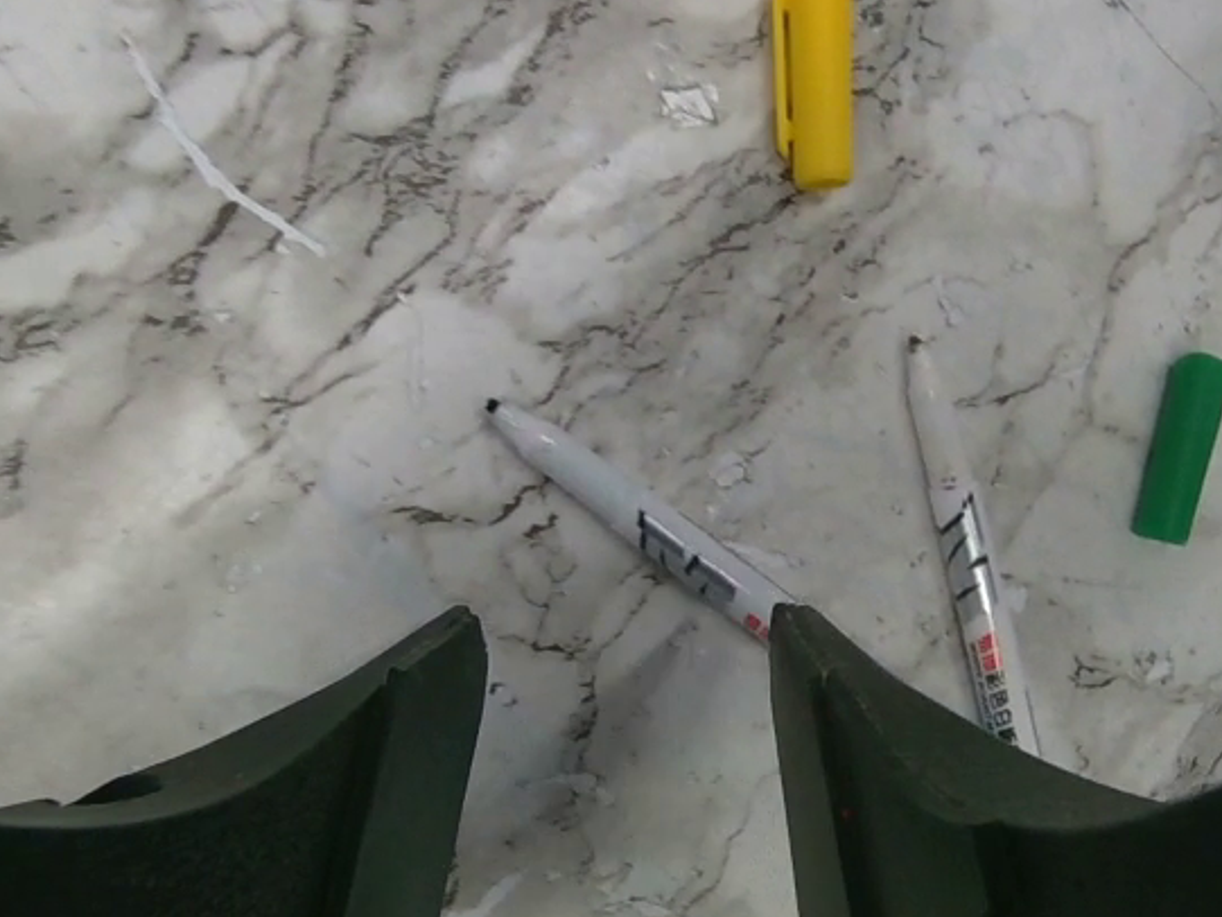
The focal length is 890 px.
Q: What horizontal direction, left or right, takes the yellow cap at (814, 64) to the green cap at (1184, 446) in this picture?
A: right
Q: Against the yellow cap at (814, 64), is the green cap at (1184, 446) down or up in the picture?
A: down
